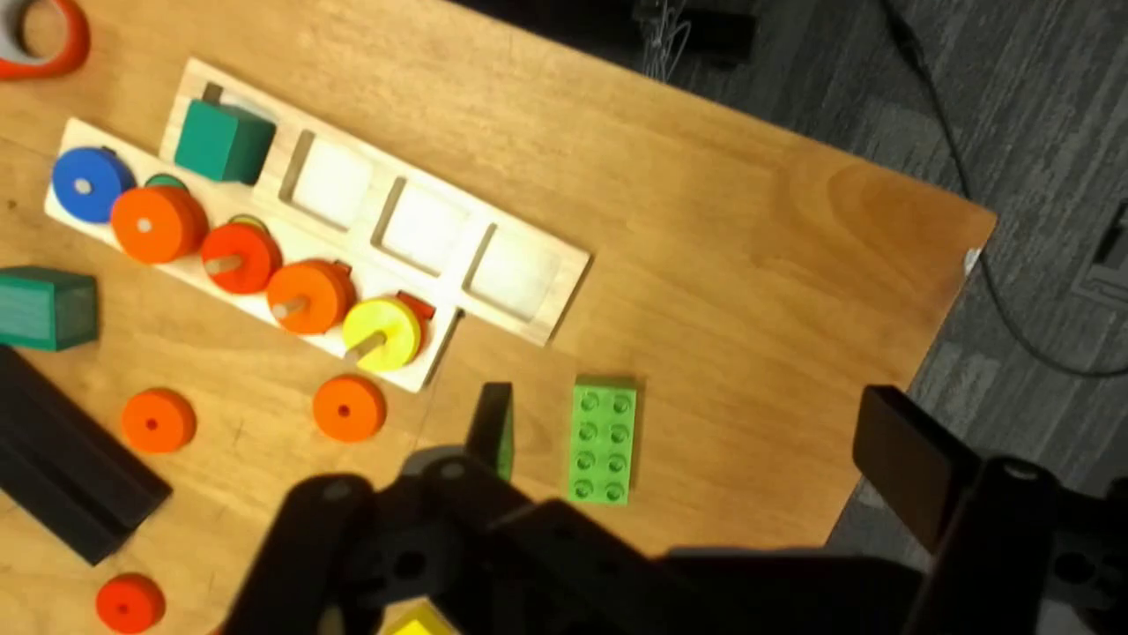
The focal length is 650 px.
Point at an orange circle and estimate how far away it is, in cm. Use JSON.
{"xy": [350, 411], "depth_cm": 35.5}
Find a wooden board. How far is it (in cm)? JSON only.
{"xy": [483, 263], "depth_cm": 33.1}
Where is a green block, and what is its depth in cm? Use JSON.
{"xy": [225, 135], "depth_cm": 29.5}
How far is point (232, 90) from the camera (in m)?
0.313
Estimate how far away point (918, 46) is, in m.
1.060
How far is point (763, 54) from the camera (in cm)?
107.9
